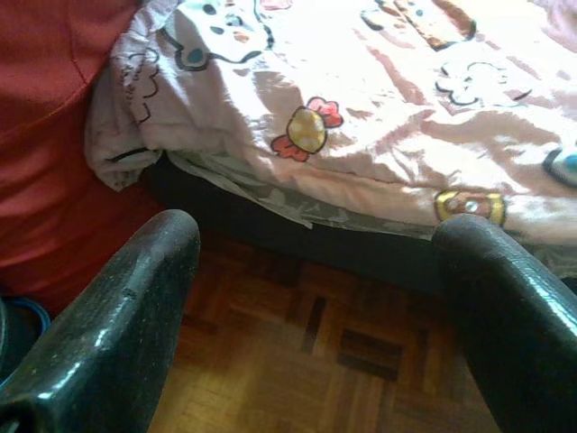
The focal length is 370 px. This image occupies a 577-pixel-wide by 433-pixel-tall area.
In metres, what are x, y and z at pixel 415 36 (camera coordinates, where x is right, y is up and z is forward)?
(0.210, 0.303, 0.611)

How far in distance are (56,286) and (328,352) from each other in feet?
1.815

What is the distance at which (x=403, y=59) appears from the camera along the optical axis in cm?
56.4

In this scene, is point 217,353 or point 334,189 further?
point 217,353

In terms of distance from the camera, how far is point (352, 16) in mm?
626

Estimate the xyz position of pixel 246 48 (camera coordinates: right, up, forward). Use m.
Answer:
(-0.068, 0.266, 0.577)

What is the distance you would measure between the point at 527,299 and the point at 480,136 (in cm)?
51.7

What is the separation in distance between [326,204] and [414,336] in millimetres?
394

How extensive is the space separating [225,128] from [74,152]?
0.289 meters

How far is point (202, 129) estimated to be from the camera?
0.588 metres

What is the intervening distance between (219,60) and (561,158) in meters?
0.485

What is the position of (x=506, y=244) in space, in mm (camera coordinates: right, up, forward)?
(48, -6, 80)

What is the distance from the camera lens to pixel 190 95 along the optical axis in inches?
22.30

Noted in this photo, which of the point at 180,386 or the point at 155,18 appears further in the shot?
the point at 180,386

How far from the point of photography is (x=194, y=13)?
601mm

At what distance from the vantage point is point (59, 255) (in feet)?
2.158

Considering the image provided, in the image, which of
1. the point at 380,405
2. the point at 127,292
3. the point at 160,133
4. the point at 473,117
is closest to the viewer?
the point at 127,292

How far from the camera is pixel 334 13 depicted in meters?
0.614

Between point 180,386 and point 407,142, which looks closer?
point 407,142

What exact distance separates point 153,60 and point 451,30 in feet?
1.599

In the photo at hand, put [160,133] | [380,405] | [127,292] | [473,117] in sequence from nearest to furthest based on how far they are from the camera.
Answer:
[127,292]
[473,117]
[160,133]
[380,405]

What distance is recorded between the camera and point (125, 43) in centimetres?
62.2

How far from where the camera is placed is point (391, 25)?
2.048 feet
